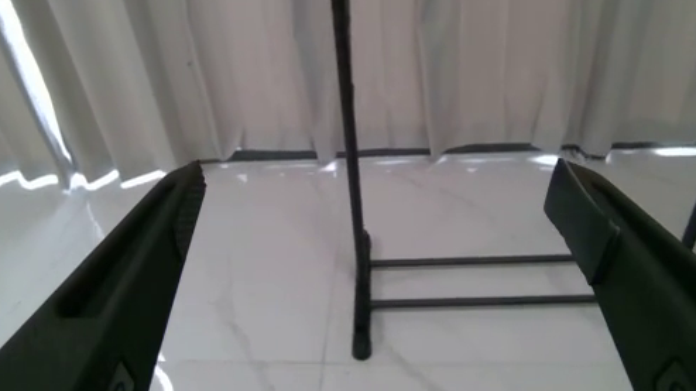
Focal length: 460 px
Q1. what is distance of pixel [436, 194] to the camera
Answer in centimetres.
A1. 147.1 cm

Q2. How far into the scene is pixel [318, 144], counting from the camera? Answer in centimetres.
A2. 164.8 cm

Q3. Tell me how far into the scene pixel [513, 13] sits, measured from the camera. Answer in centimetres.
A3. 145.4 cm

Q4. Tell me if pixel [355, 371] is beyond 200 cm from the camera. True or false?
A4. false

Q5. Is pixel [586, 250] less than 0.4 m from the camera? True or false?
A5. true

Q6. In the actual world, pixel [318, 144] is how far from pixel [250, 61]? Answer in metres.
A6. 0.372 m

